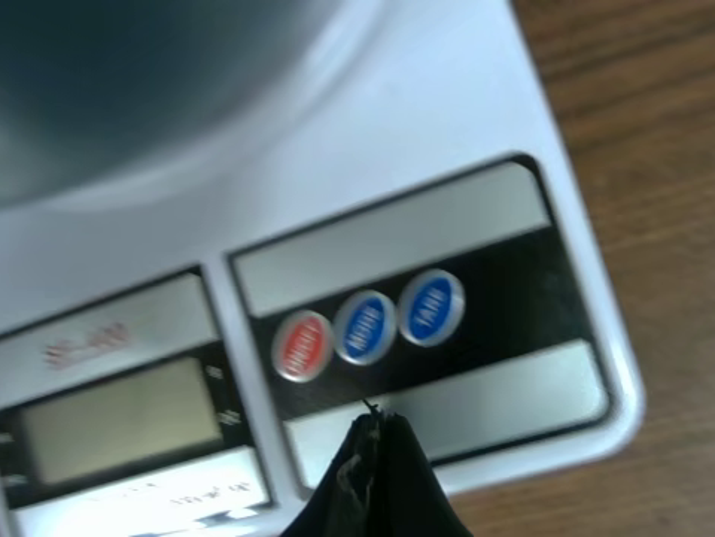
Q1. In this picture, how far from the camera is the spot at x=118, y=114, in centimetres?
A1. 10.8 centimetres.

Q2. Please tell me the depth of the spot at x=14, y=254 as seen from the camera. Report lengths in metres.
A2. 0.125 metres.

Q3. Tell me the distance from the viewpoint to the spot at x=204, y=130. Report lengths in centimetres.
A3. 10.9 centimetres.

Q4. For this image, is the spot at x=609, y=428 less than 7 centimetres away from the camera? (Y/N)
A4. N.

